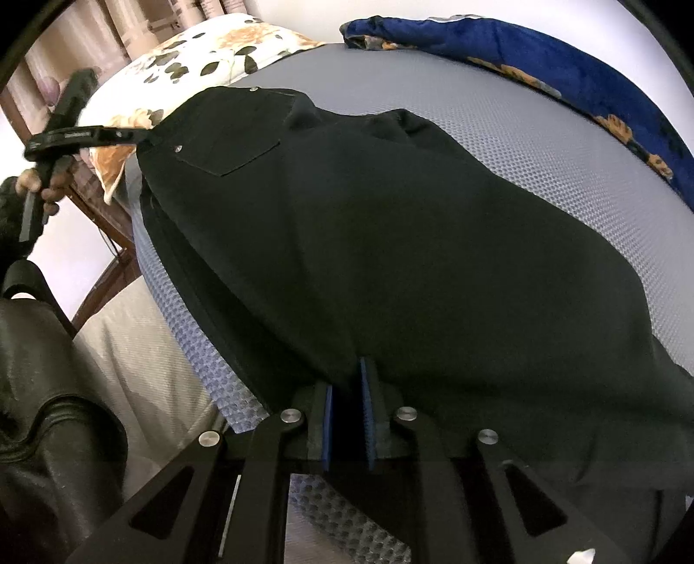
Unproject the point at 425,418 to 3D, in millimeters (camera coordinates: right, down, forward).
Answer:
(25, 39, 74)

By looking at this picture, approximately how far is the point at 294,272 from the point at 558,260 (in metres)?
0.150

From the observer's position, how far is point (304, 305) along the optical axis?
0.126m

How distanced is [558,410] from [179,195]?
29.3 cm

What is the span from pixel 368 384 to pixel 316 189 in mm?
119

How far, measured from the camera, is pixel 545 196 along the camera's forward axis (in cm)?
16.0

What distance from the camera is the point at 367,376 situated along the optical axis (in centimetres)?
9.8

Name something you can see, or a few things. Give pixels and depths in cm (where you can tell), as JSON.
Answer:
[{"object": "blue floral blanket", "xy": [542, 65]}, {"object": "floral pillow", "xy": [182, 65]}, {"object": "grey honeycomb mattress", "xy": [542, 143], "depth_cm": 19.0}]

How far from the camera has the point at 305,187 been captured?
15.9 centimetres

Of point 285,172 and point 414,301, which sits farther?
point 285,172

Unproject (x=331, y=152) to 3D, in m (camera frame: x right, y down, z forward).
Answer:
(-0.010, -0.101, 0.171)

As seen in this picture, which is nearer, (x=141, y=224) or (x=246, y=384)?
(x=246, y=384)

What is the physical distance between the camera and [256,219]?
15.5 centimetres

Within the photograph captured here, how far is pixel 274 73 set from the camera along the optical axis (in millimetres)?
394

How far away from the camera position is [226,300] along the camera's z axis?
13.5 cm

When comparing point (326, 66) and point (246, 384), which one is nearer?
point (246, 384)

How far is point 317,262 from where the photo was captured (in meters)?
0.134

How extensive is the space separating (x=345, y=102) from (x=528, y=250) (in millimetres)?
269
